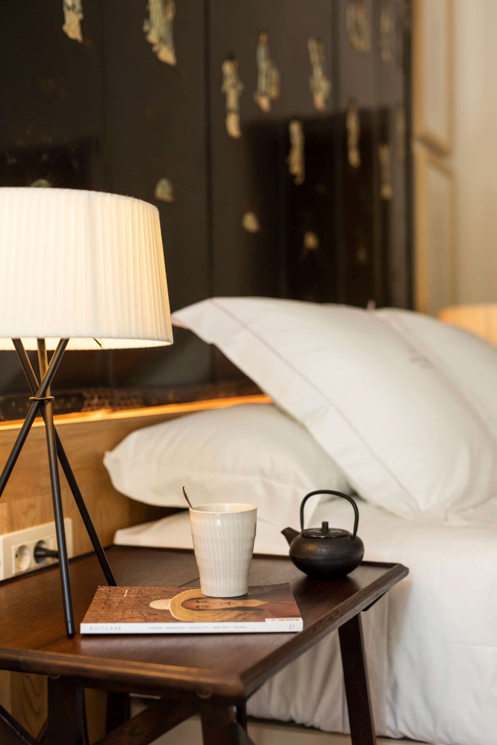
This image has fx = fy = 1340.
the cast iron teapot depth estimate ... 5.9ft
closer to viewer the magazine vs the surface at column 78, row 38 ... The magazine
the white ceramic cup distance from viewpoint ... 5.5ft
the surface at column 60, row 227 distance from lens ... 5.2ft
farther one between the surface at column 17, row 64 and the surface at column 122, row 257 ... The surface at column 17, row 64
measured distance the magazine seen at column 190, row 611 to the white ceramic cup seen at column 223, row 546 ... 0.3ft
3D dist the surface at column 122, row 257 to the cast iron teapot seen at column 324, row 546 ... 1.6ft
